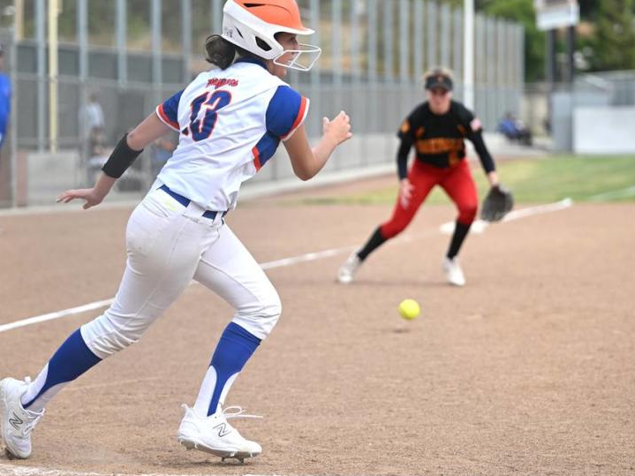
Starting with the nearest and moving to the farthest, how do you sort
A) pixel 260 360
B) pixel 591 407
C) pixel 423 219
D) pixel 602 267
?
pixel 591 407 < pixel 260 360 < pixel 602 267 < pixel 423 219

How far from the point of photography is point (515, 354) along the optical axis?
8.83 metres

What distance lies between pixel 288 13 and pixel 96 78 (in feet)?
88.9

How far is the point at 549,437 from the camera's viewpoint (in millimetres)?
6340

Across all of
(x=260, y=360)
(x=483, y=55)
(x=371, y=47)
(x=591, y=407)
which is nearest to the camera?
(x=591, y=407)

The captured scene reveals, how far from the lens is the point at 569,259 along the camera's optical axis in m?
14.8

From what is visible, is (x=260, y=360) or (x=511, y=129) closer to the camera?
(x=260, y=360)

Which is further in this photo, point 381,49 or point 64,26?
point 381,49

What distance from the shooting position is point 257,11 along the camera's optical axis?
5519 millimetres

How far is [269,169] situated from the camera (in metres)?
32.6

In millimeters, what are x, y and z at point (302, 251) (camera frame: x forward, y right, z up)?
(15932, -182, -160)

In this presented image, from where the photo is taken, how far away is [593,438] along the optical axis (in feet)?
20.8

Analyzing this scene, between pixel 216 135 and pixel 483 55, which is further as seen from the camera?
pixel 483 55

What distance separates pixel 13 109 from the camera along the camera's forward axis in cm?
2177

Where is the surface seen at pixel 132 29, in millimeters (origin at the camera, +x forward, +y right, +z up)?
(33315, -4694, 5301)

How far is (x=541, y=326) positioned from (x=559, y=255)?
17.2ft

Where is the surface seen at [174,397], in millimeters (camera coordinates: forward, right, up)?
(7318, -797, -890)

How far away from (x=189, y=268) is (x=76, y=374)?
2.38 feet

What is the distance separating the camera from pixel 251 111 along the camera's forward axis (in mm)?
5510

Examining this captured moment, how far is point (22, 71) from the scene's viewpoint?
98.4ft

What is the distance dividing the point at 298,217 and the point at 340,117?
15.6 m

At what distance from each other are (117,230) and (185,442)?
43.1ft

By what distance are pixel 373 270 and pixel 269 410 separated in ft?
22.6
